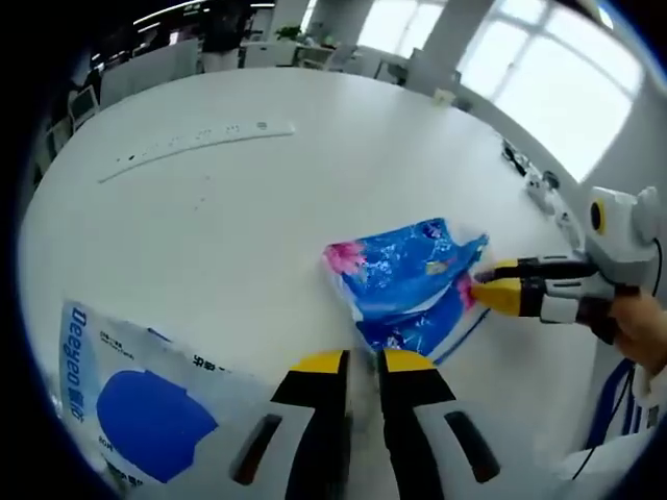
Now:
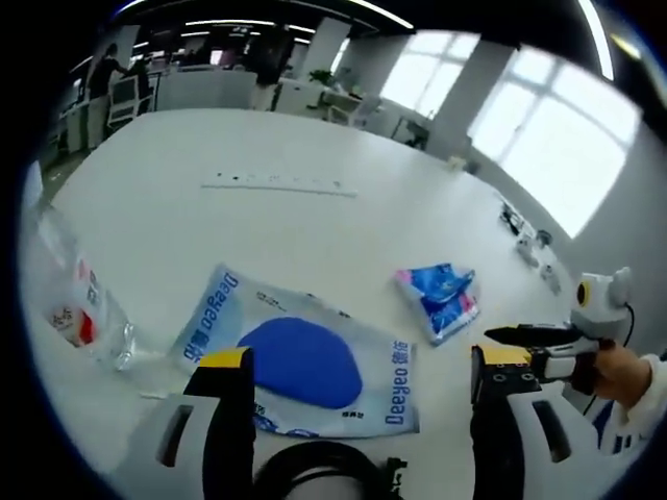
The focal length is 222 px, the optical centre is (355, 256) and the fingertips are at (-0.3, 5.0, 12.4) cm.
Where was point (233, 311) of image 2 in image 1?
[89, 361]
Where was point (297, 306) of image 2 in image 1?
[143, 350]
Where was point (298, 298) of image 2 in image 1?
[142, 337]
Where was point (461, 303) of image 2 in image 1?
[461, 295]
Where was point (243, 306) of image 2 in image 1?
[95, 353]
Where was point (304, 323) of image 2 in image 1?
[152, 377]
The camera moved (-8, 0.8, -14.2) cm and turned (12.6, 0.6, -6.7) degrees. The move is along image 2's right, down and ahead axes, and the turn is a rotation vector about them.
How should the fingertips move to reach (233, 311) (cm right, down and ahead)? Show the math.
Match in image 1: (89, 361)
Lens distortion: too large to triangulate
Estimated depth ≈ 17.1 cm
Right of the camera ≈ -10.8 cm
Down from the camera ≈ 4.9 cm
From the fingertips = (right, down, depth) - fingertips = (-10.8, 4.9, 17.1) - (-0.3, 5.0, 12.4) = (-10.5, -0.1, 4.7) cm
Would closing now pinch that exact spot? no
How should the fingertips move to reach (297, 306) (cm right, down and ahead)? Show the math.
Match in image 1: (143, 350)
Lens distortion: too large to triangulate
Estimated depth ≈ 20.3 cm
Right of the camera ≈ -5.6 cm
Down from the camera ≈ 4.8 cm
From the fingertips = (right, down, depth) - fingertips = (-5.6, 4.8, 20.3) - (-0.3, 5.0, 12.4) = (-5.3, -0.2, 7.9) cm
Would closing now pinch that exact spot? no
